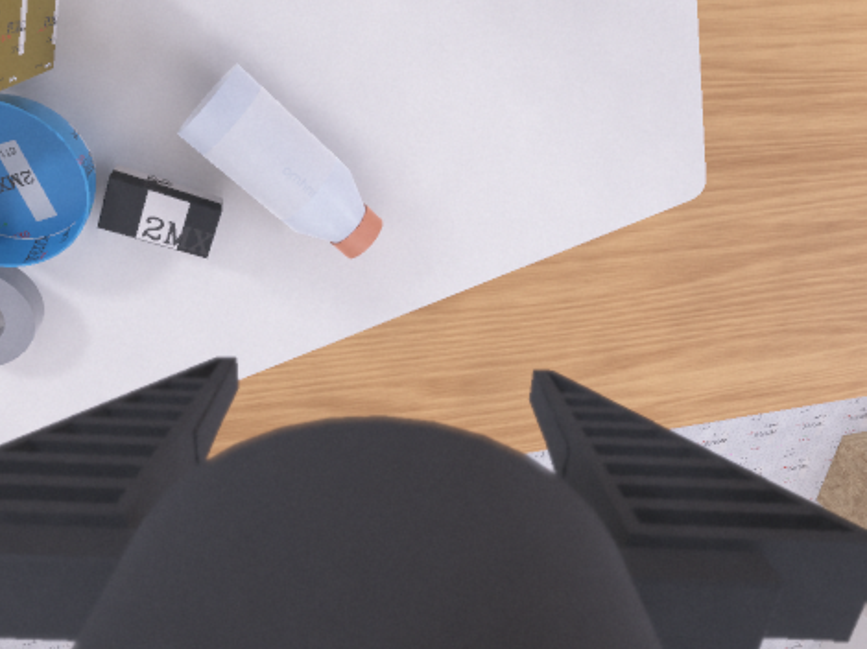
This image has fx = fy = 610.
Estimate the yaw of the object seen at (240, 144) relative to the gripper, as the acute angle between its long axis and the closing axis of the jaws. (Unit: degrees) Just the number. 44
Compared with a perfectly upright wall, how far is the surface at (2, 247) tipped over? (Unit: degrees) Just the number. 6
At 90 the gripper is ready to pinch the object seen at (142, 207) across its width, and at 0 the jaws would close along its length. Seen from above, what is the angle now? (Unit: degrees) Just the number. 21
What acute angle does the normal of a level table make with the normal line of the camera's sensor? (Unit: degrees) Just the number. 33
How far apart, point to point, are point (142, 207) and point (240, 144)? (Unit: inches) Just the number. 2.6
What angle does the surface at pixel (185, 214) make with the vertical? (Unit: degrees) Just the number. 90
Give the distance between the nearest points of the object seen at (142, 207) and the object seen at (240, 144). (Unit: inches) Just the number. 0.7
